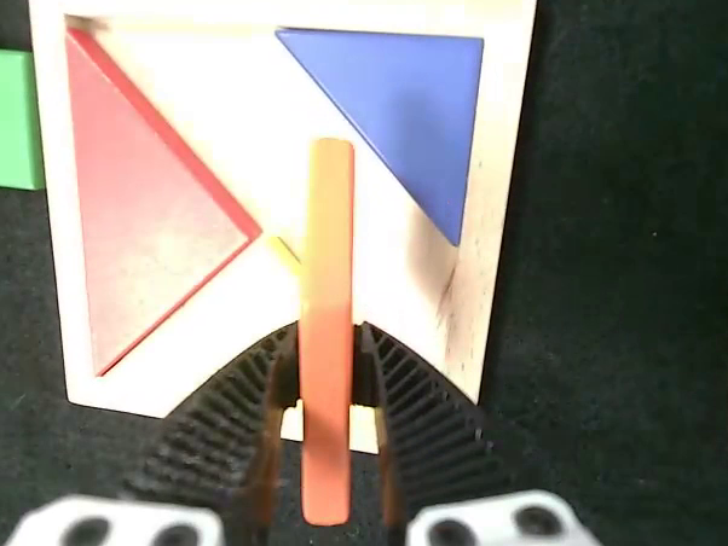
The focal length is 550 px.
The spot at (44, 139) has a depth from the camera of 14.7 centimetres.
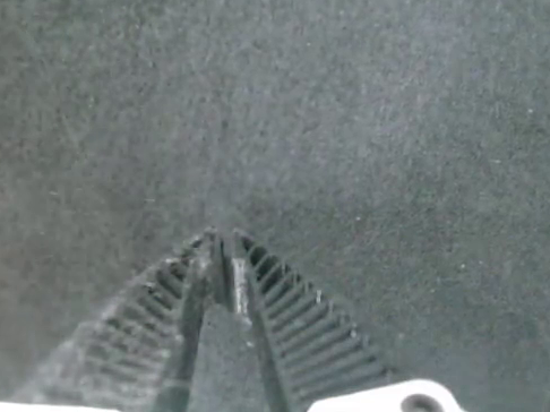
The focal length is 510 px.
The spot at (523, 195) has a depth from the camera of 14.5 centimetres.
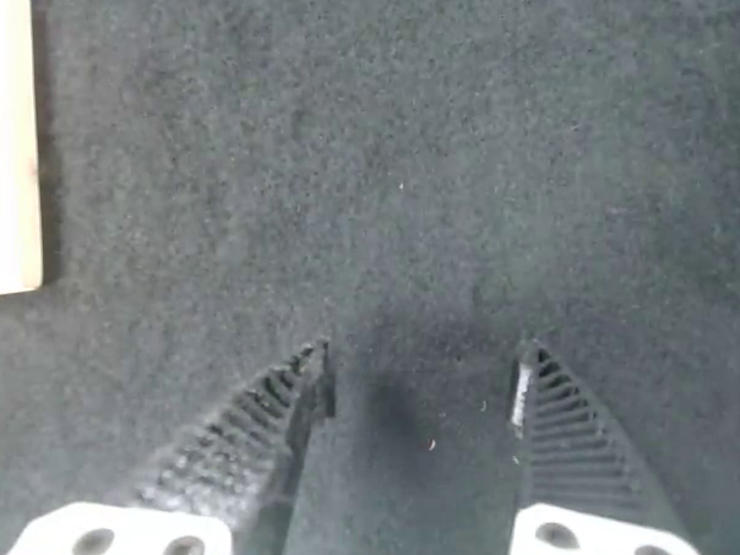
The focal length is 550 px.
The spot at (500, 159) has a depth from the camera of 14.1 centimetres.
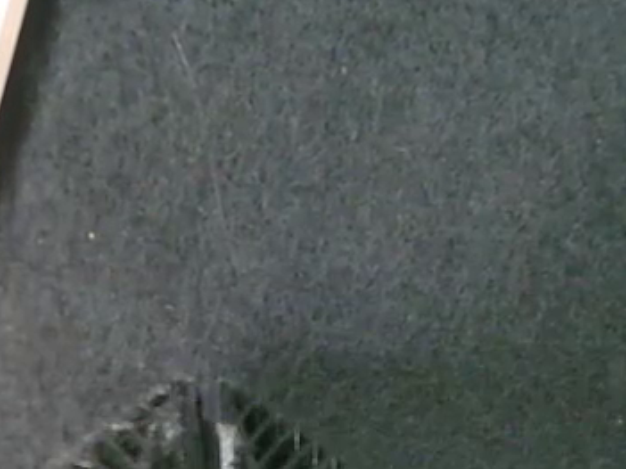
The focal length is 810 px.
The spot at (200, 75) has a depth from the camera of 13.4 centimetres.
